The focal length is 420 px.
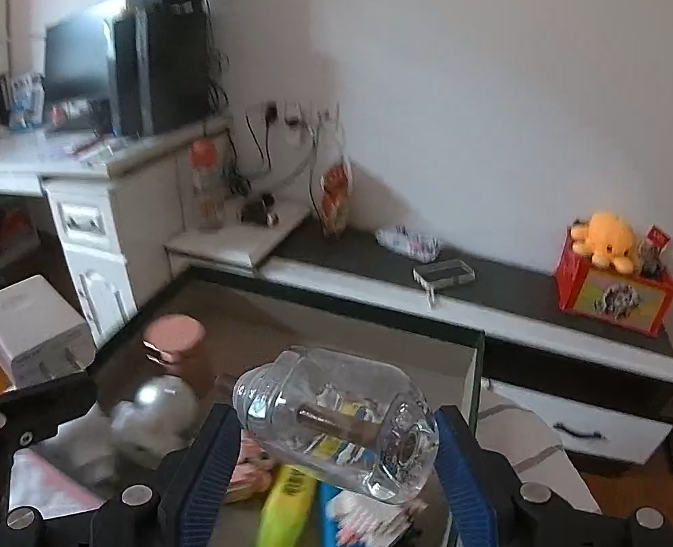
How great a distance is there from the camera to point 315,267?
1.090m

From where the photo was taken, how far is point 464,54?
0.966 m

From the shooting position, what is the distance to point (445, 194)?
116.7cm

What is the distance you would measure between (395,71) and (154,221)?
770 mm

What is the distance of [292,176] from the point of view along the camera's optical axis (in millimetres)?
1284

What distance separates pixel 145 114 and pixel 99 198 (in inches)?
10.60

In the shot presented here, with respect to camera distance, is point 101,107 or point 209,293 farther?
point 101,107

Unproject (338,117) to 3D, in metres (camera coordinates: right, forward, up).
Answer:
(0.006, 1.164, 0.456)

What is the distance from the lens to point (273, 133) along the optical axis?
4.063 ft

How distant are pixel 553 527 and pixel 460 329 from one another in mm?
273

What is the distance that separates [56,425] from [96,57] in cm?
149.6

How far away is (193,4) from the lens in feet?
3.250

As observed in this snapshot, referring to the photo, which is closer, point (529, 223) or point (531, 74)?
point (531, 74)

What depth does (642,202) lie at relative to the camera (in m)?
0.954

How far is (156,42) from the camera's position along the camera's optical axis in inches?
35.55

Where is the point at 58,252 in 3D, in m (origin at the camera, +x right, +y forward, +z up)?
(-1.488, 1.888, 0.144)

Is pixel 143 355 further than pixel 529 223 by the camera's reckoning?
No

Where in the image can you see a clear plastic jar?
[340,421]
